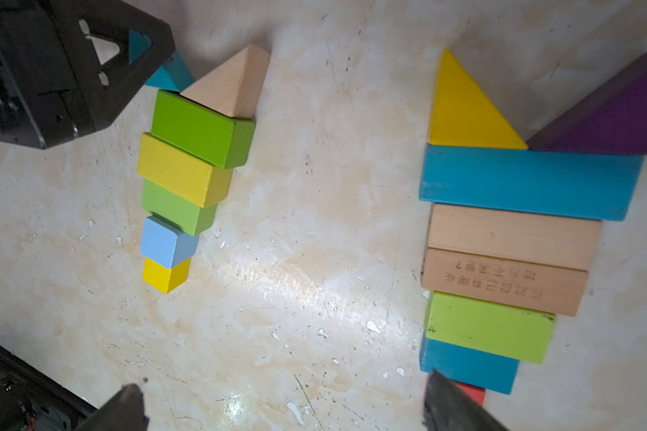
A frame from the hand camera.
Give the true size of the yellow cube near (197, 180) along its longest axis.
Approx. 66 mm.

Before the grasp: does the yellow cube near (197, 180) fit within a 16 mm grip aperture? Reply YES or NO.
NO.

